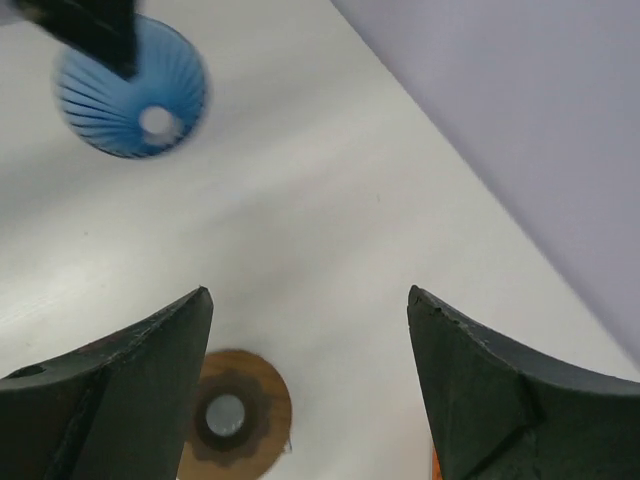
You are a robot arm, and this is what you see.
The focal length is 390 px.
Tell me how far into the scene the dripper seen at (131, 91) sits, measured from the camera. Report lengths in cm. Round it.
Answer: 28 centimetres.
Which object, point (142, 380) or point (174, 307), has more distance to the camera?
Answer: Point (174, 307).
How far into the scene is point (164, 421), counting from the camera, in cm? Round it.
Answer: 10 centimetres.
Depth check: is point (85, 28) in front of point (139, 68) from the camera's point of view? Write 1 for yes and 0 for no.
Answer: 1
